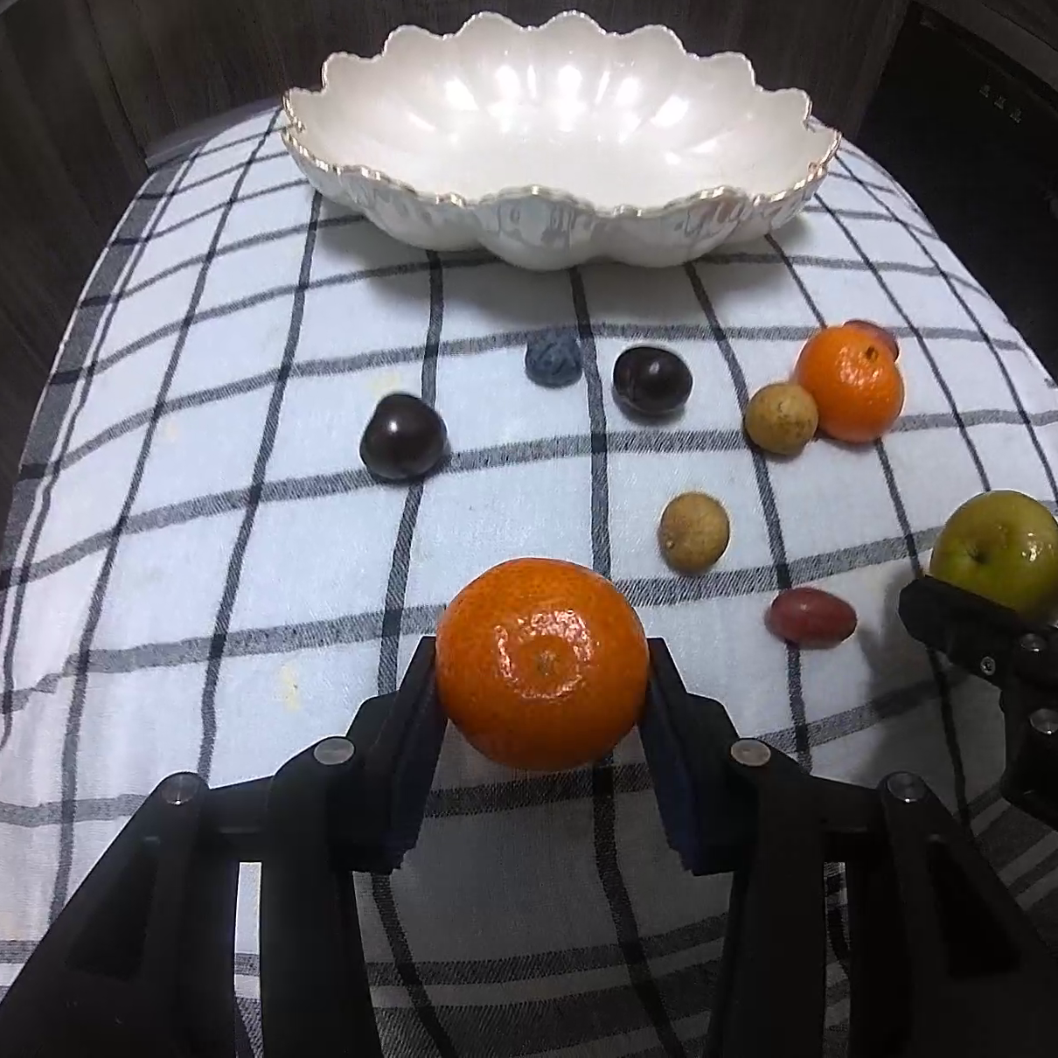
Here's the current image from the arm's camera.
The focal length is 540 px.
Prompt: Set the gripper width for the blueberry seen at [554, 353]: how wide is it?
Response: 2.1 centimeters

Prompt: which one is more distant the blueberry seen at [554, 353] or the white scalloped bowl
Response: The white scalloped bowl

